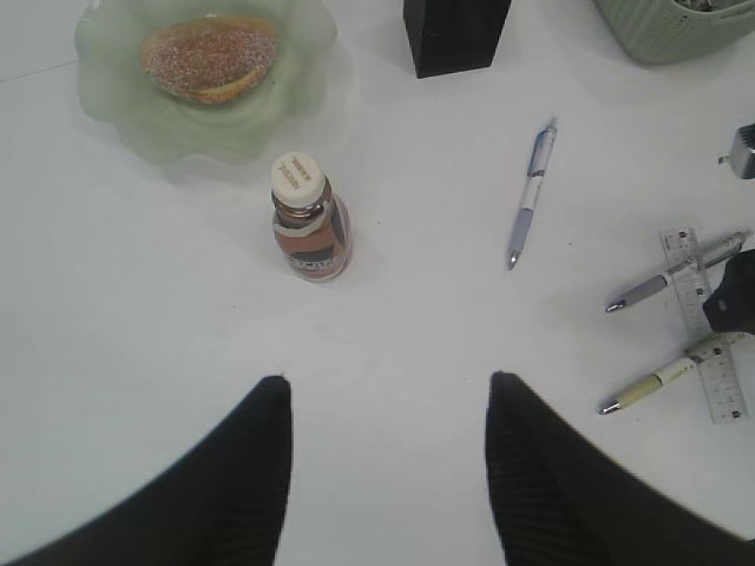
My fingers vs the bottle located at [310, 221]: how far apart, left to right? Round it. Tell me briefly.
Answer:
Maybe 5 cm to the left.
What's the approach-axis offset to the bottle located at [310, 221] from the fingertips? Round it. Tell me briefly.
Answer:
26 cm forward.
